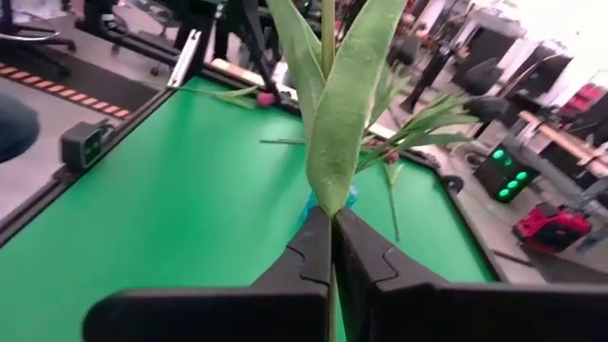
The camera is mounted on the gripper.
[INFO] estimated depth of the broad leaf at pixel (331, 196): 105 millimeters
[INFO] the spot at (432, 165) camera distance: 910 millimeters
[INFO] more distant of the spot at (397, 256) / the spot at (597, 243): The spot at (597, 243)
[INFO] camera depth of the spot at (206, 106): 688 millimeters
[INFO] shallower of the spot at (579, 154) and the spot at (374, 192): The spot at (374, 192)
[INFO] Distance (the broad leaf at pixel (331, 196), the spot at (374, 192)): 598 millimeters
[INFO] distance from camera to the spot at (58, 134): 1565 millimeters
